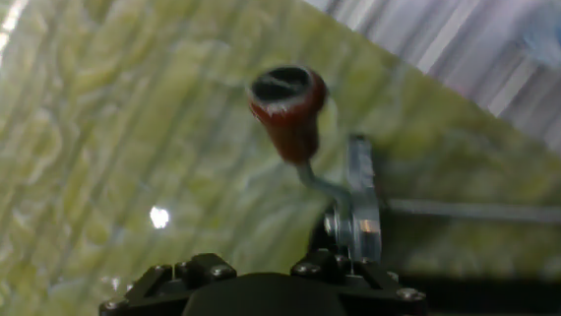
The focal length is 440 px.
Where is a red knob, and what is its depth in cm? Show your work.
Pixel: (286, 91)
Opposite edges: (267, 129), (326, 90)
Span in the image = √((326 − 267)² + (129 − 90)²) = 71 px
Physical span ≈ 3.9 cm
Depth = focal length × physical span ÷ span in the image = 440 × 3.9 ÷ 71 = 24.2 cm
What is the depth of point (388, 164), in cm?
44.9
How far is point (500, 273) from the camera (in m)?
0.46
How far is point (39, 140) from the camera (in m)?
0.49
